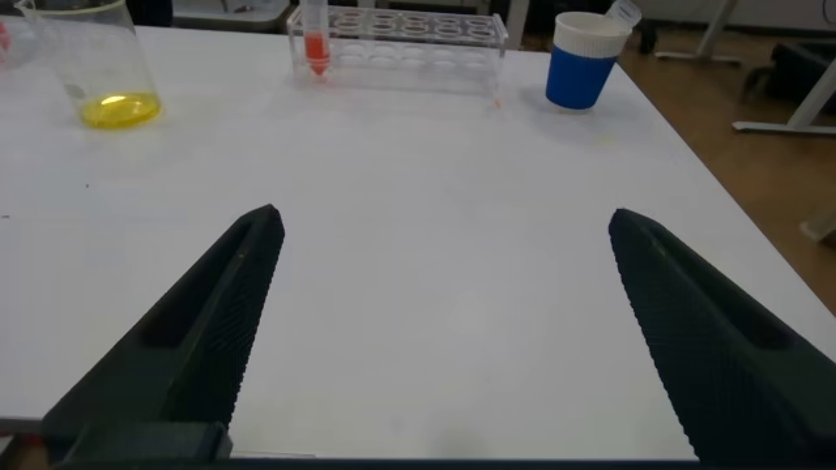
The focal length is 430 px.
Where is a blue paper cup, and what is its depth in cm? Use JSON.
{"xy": [591, 34], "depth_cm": 42.2}
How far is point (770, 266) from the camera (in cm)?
33.3
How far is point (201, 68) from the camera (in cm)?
52.7
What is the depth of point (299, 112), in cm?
46.0
